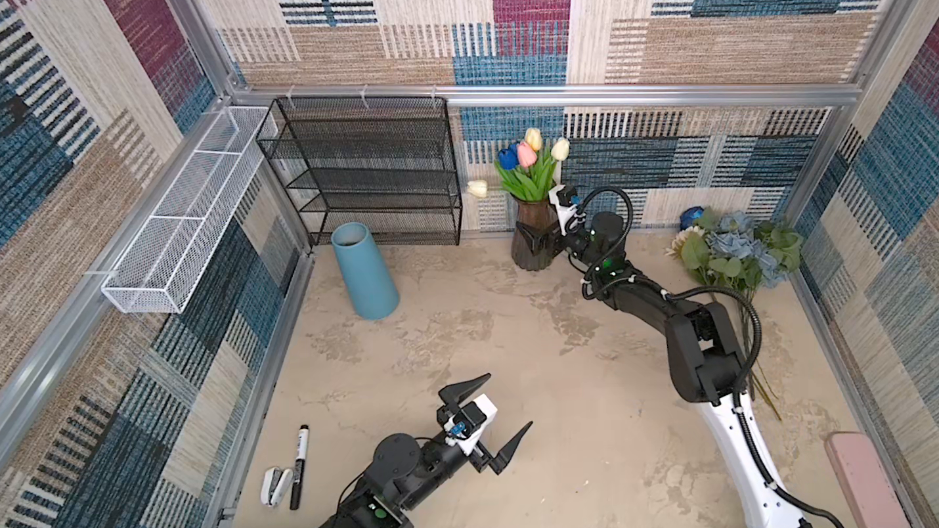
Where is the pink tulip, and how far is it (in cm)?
(528, 184), 99.4 cm
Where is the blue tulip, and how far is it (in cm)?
(507, 163), 95.8 cm
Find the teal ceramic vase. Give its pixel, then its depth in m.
(373, 293), 1.050 m
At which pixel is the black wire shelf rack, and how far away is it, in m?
(387, 167), 1.121 m
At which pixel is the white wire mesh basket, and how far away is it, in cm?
(161, 267), 71.6 cm
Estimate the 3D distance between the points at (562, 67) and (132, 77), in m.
0.69
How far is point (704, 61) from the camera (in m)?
0.95
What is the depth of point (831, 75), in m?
0.98
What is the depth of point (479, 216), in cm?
123.5
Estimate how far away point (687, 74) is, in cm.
97.4
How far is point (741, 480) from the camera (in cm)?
69.2
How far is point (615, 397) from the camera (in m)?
0.96
